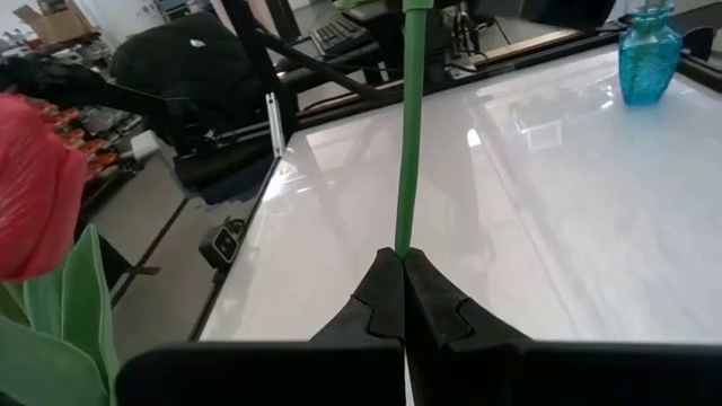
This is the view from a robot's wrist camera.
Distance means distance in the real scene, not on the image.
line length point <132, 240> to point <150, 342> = 108.2 centimeters
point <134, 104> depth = 83.4 centimeters
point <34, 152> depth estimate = 8.4 centimeters
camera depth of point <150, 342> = 161.6 centimeters
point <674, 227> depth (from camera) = 36.4 centimeters
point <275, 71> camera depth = 79.8 centimeters
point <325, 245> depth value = 51.2 centimeters
